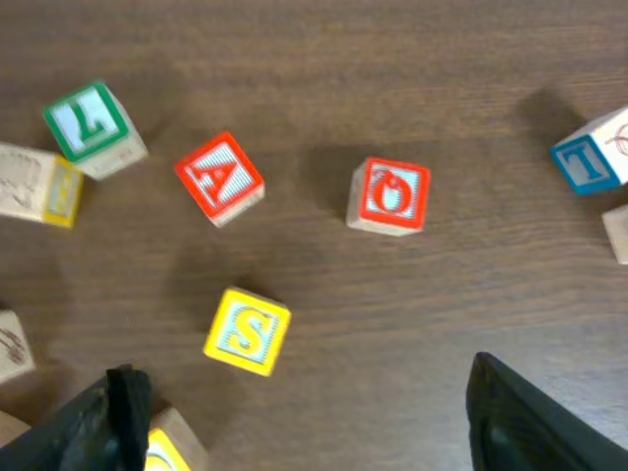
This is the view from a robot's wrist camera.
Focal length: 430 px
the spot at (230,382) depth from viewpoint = 21cm.
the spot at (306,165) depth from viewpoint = 23cm.
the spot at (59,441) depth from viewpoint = 6cm.
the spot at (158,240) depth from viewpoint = 22cm.
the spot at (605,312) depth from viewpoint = 24cm.
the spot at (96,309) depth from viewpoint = 21cm.
